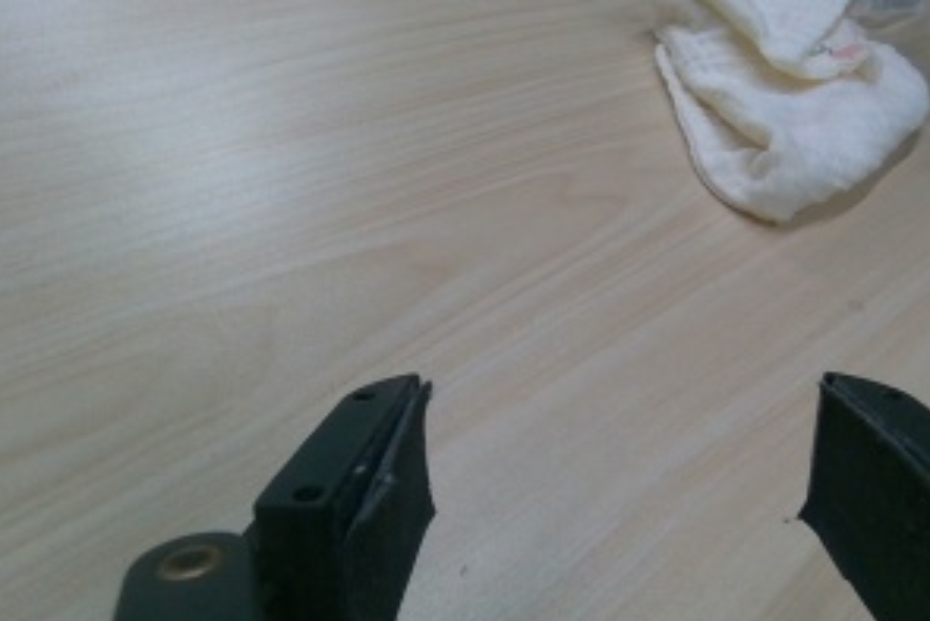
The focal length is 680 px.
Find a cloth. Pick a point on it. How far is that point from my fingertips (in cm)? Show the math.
Where the fingertips would meet: pixel (617, 417), depth ~ 11.2 cm
Cloth: pixel (789, 133), depth ~ 26.6 cm
Forward = object depth - fingertip depth = 26.6 - 11.2 = 15.4 cm
Right of the fingertips ~ 8.2 cm
Down from the fingertips ~ -10.2 cm
Total distance = sqrt(forward**2 + right**2 + down**2) = sqrt(15.4**2 + 8.2**2 + (-10.2)**2) = 20.2 cm
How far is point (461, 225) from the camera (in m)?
0.229
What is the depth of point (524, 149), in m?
0.264
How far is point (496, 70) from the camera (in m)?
0.296
